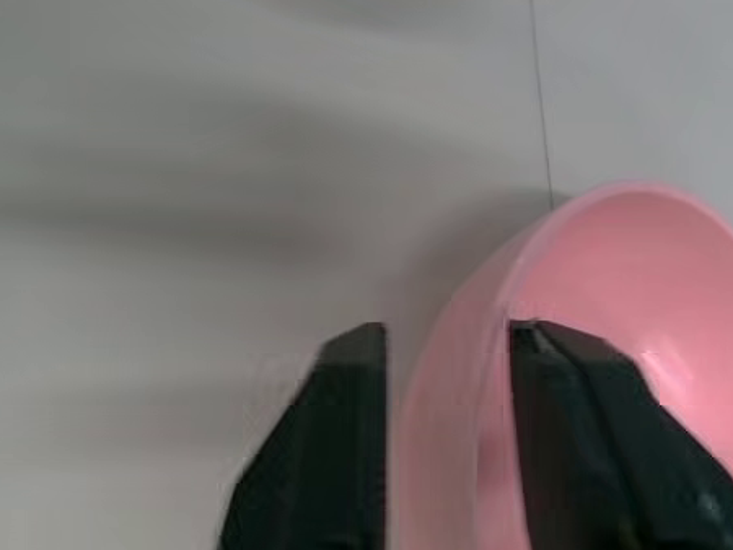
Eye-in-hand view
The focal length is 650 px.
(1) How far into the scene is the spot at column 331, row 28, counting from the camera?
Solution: Around 18.7 centimeters.
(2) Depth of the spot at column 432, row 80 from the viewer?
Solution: Close to 20.6 centimeters.
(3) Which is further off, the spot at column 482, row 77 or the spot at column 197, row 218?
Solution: The farther one is the spot at column 482, row 77.
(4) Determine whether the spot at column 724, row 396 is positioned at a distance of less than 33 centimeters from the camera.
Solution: yes
